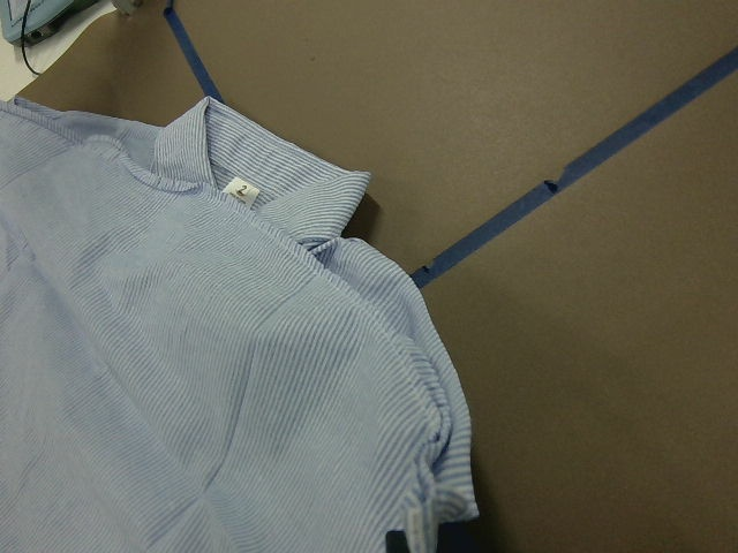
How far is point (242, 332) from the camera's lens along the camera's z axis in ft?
0.833

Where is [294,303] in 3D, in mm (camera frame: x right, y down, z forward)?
(-35, 13, 249)

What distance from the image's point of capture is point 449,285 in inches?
10.54

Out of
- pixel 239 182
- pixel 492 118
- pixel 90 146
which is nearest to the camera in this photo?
pixel 492 118

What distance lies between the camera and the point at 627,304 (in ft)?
0.766

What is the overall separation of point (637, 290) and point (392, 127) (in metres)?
0.165

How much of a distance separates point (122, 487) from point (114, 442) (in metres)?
0.025

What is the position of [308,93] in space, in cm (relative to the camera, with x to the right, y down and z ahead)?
(-4.1, -12.1, 35.7)

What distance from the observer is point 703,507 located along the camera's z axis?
197 mm

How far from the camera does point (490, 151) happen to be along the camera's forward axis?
0.947 ft

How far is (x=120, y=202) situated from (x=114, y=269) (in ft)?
0.173

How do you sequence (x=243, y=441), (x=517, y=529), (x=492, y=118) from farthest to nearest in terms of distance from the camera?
(x=492, y=118), (x=243, y=441), (x=517, y=529)

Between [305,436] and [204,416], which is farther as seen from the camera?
[204,416]

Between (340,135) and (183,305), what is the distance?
0.140m

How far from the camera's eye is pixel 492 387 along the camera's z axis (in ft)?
0.790

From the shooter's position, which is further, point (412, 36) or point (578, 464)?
point (412, 36)

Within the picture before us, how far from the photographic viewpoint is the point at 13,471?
31.1 centimetres

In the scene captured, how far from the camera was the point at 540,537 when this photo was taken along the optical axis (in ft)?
0.701

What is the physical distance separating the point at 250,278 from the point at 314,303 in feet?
0.135

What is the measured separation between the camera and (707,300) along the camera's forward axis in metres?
0.223

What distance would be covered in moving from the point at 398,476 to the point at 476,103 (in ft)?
0.688

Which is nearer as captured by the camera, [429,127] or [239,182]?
[429,127]

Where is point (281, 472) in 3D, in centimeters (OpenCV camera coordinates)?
(-3.9, 8.8, 23.7)
